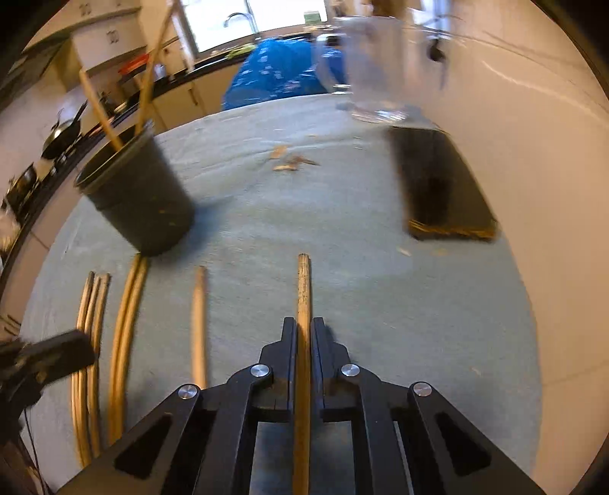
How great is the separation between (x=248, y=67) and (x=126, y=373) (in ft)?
2.326

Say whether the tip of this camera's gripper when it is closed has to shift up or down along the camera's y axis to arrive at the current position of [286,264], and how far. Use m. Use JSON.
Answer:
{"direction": "up", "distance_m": 0.035}

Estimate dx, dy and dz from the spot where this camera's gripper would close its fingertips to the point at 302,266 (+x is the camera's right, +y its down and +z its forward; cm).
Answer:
(0.0, -3.4, 2.1)

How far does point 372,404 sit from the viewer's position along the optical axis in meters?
0.061

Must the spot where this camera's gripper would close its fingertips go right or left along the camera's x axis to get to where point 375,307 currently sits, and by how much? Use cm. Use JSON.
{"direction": "right", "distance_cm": 4.2}

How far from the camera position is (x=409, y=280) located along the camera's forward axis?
13.3cm

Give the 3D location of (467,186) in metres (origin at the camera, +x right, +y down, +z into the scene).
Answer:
(0.143, -0.065, 0.154)

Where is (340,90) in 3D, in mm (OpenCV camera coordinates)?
(58, -244, 261)

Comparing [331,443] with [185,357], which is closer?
[331,443]

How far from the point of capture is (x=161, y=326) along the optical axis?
14.5 centimetres

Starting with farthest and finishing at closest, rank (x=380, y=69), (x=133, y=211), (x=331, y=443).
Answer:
(x=380, y=69) > (x=133, y=211) > (x=331, y=443)

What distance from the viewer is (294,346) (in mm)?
93

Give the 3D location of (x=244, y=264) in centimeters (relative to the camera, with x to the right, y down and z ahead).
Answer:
(-3.9, 0.1, 16.1)

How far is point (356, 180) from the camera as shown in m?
0.189

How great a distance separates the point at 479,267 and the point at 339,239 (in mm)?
104

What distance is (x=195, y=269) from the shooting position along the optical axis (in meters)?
0.167

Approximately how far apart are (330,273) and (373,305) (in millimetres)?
33

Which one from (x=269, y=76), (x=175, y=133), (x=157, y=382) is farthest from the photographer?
(x=269, y=76)

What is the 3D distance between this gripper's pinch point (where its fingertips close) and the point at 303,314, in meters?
0.008

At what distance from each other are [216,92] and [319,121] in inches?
49.84

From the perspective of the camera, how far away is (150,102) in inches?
40.87

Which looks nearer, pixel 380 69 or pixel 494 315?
pixel 494 315

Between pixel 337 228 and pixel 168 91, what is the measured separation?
5.283 ft

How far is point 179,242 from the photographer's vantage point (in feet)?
0.615

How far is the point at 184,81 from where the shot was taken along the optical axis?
973 millimetres

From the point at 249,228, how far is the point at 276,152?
11.1cm

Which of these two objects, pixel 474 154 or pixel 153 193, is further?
pixel 474 154
